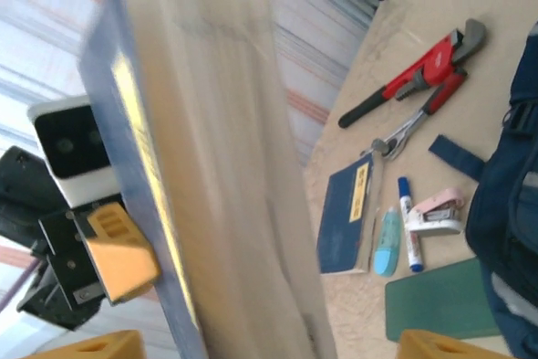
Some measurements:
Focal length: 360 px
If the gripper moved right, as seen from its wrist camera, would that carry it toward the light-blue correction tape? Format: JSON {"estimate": "yes"}
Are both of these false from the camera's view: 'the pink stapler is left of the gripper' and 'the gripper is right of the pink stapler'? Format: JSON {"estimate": "yes"}
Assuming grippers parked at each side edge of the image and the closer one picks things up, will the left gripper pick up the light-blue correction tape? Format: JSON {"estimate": "no"}
